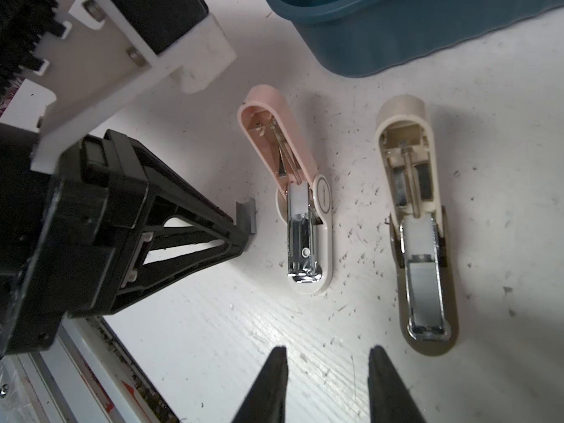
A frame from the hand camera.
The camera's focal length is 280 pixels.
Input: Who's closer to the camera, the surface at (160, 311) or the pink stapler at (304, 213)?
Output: pink stapler at (304, 213)
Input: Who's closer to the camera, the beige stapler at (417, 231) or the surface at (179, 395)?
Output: beige stapler at (417, 231)
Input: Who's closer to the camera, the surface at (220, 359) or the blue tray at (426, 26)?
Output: blue tray at (426, 26)
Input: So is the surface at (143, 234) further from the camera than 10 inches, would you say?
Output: no
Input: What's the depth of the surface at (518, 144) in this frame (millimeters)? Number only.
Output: 129
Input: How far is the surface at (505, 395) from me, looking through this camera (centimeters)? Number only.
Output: 11
